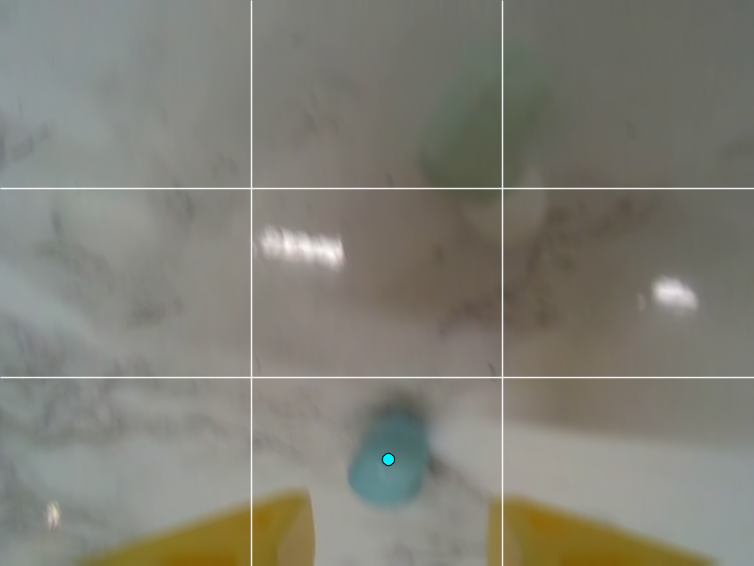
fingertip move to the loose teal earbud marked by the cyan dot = left 0.003 meters; up 0.001 meters; forward 0.014 meters
